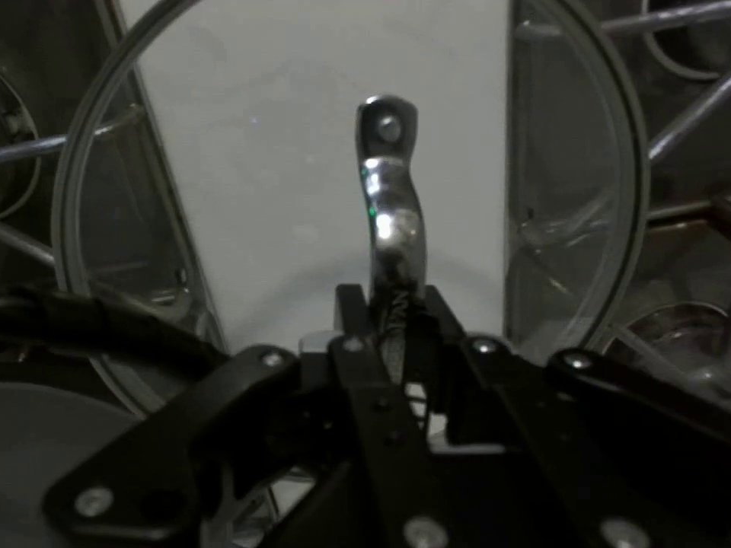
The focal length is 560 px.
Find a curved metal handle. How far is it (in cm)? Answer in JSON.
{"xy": [385, 115], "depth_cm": 15.7}
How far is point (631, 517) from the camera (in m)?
0.07
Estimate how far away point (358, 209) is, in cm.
29.7
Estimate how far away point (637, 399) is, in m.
0.11
